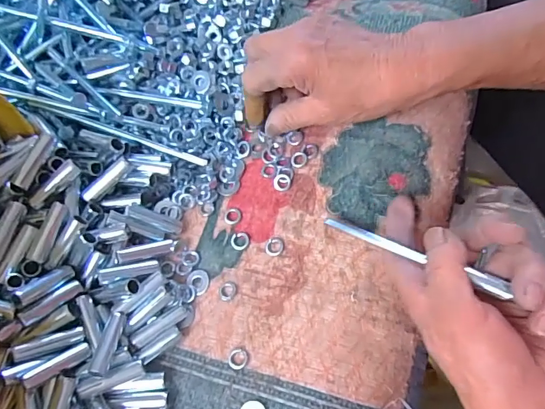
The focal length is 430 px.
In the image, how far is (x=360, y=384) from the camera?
271 mm

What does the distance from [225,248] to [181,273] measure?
0.04m

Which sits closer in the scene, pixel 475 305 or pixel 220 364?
pixel 475 305

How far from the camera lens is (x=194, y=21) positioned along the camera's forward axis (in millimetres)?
395

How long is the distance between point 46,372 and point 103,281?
0.221 ft

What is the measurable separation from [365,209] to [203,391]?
17.0cm

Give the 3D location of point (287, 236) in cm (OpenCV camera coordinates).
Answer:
(1.1, 2.5, 31.7)

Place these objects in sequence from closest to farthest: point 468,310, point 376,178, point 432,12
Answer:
1. point 468,310
2. point 376,178
3. point 432,12

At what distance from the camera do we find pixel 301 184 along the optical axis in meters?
0.34

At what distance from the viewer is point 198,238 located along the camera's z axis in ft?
1.09

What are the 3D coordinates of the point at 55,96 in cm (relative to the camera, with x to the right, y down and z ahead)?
(-16.6, -8.1, 33.8)

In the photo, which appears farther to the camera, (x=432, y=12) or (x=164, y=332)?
(x=432, y=12)

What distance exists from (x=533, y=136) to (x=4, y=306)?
502 mm

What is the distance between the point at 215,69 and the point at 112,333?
231 millimetres

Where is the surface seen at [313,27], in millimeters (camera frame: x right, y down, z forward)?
(28, -119, 305)

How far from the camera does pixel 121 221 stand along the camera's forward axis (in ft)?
1.03

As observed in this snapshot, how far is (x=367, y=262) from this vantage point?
297 mm

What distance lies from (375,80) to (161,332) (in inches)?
8.86

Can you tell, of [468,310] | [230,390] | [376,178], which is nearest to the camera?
[468,310]

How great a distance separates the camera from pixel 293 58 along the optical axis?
296 millimetres

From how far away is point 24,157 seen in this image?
309 mm

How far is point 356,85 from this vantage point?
0.29m

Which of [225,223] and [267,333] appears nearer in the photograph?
[267,333]
